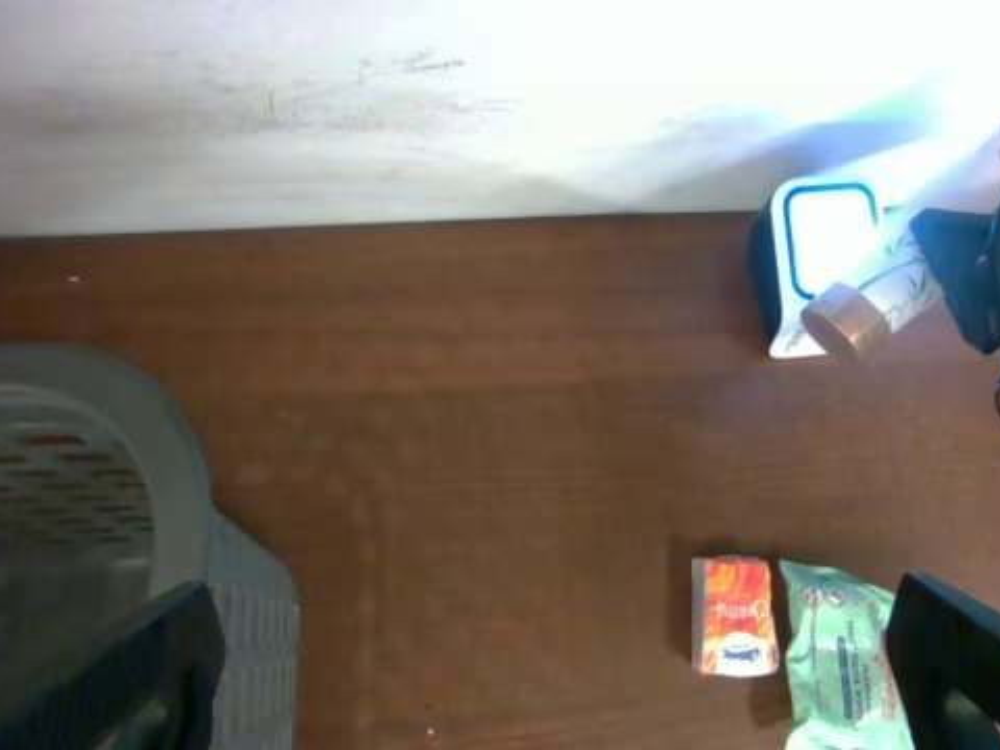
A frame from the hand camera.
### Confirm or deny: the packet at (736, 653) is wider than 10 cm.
No

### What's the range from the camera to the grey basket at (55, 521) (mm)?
400 mm

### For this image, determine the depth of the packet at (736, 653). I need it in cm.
45.6 cm

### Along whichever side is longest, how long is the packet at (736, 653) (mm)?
78 mm

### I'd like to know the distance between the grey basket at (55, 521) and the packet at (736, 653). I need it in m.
0.436 m

